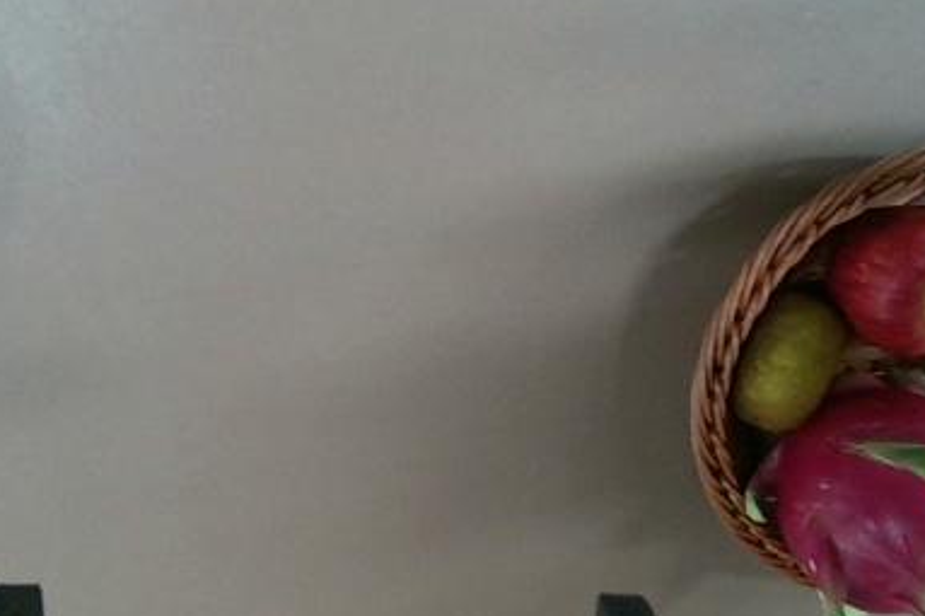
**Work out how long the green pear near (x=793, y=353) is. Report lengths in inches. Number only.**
2.7

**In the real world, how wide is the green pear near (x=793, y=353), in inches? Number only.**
1.7

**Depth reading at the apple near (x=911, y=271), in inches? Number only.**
16.8

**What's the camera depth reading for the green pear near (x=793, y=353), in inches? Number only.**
17.6

